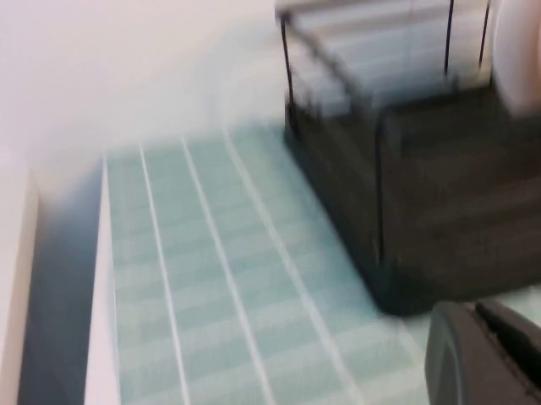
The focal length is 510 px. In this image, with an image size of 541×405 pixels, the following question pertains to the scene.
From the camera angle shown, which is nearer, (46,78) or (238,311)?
(238,311)

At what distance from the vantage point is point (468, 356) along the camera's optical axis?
87 mm

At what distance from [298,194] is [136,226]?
15.3 centimetres

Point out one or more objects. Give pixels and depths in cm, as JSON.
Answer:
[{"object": "teal tiled table", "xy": [210, 278], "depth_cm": 40.0}]

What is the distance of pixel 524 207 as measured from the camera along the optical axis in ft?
1.28

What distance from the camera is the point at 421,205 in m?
0.44

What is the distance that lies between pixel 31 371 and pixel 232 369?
1.628 feet

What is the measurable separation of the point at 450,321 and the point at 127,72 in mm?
532

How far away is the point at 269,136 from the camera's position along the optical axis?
602 millimetres

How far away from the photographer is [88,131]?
0.58 metres

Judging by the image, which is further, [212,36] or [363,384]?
[212,36]

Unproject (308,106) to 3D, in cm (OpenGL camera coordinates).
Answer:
(3.9, 11.0, -56.1)

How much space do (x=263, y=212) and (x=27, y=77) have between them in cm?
29.7

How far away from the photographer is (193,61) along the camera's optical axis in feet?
1.89

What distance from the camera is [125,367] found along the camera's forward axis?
33.2cm

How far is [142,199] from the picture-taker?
0.51 metres

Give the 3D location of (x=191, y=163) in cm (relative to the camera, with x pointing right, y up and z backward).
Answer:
(-8.9, 4.9, -56.4)

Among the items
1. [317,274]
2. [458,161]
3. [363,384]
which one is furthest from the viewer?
[458,161]
